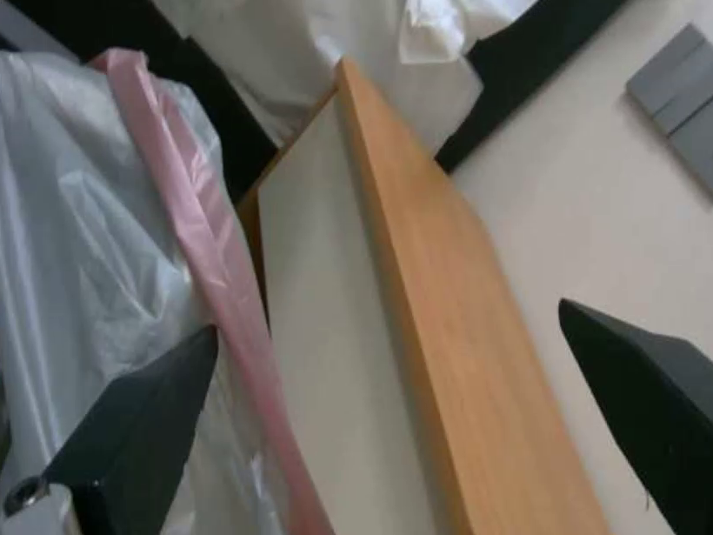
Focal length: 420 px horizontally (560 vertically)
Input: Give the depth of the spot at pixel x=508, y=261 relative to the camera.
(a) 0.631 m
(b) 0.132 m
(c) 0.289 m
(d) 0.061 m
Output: a
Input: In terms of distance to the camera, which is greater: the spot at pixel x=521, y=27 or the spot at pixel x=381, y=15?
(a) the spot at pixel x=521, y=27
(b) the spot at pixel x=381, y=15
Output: a
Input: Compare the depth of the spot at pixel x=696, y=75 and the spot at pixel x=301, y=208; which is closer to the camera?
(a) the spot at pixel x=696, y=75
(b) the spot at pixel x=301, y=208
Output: b
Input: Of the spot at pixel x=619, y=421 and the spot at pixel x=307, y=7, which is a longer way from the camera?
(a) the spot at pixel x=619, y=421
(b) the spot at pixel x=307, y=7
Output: b
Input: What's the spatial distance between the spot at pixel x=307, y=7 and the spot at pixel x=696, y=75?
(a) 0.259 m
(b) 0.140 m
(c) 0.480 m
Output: c
